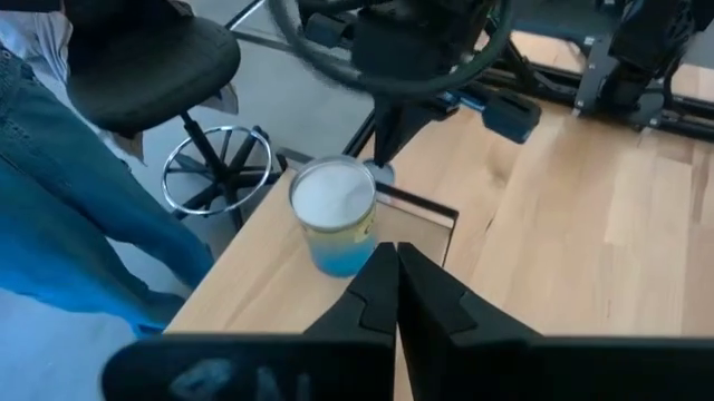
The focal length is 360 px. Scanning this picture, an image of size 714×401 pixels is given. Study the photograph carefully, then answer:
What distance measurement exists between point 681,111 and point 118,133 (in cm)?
123.3

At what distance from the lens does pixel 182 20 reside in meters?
1.07

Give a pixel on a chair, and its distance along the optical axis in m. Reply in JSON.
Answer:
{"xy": [157, 56], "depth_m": 0.999}

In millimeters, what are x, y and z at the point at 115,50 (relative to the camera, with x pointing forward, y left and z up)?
(1029, 695, 428)

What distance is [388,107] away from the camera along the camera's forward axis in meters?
0.28

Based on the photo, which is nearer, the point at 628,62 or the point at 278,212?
the point at 278,212

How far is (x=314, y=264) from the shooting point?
0.35m

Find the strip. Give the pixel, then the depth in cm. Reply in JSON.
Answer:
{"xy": [415, 206], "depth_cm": 36.6}

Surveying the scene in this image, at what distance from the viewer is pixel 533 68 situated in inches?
24.80

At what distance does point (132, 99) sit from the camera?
3.036 feet

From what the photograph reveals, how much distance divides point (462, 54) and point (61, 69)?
1168 millimetres

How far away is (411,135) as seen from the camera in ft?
0.94

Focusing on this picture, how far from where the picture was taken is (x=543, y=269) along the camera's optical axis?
1.555ft

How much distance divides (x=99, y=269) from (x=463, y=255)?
87.5cm

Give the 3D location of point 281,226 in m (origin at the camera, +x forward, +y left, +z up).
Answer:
(0.375, 0.077, -0.029)

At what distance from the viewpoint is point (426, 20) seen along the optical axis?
0.20 metres

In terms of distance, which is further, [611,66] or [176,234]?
[176,234]

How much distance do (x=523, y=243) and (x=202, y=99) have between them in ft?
2.92

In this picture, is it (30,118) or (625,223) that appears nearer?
(625,223)
